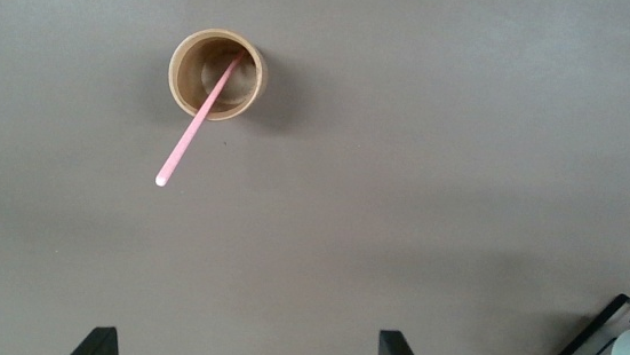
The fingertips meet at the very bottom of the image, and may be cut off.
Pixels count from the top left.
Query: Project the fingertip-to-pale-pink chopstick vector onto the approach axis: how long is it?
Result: approximately 19.4 centimetres
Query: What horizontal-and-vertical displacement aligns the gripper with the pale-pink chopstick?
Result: 6.8 centimetres to the left, 6.0 centimetres up
